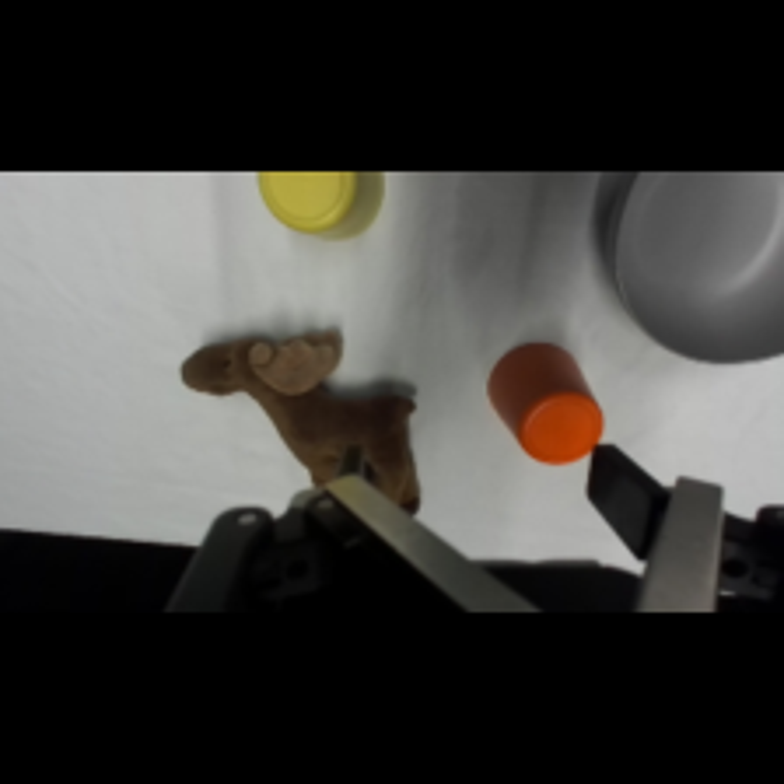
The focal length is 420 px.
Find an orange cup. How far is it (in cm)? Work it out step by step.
Position in the image: (544, 404)
Edges: (519, 352), (573, 461)
Apparent size = √((573 − 519)² + (461 − 352)²) = 122 px
Actual size ≈ 9.3 cm
Depth = focal length × actual size ÷ apparent size = 420 × 9.3 ÷ 122 = 32.0 cm
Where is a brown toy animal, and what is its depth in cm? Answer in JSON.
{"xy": [316, 407], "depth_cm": 33.7}
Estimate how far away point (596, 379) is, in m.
0.359
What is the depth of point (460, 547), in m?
0.437
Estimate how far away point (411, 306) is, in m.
0.345
